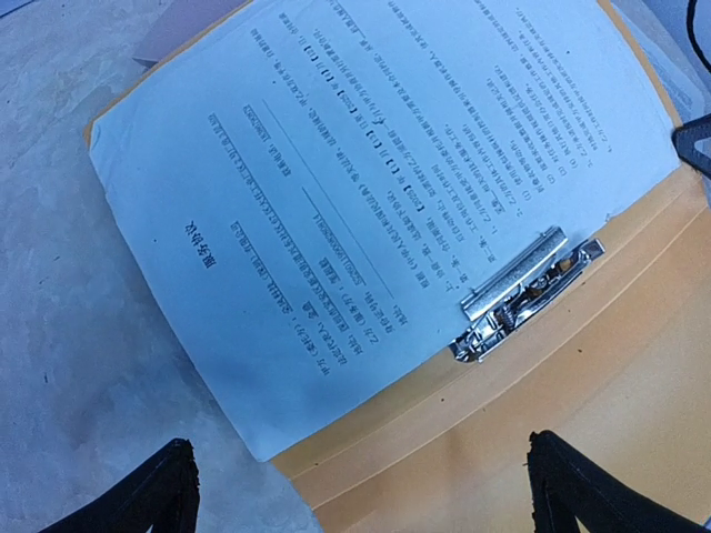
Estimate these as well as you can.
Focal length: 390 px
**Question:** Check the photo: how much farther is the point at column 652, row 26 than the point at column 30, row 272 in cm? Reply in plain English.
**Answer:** With the point at column 30, row 272 set to zero depth, the point at column 652, row 26 sits at 22.7 centimeters.

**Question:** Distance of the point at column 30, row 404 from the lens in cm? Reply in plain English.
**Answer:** The point at column 30, row 404 appears at a camera distance of 16.6 centimeters.

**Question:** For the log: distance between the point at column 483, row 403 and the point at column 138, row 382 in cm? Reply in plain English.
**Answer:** From the point at column 483, row 403 to the point at column 138, row 382 it is 18.4 centimeters.

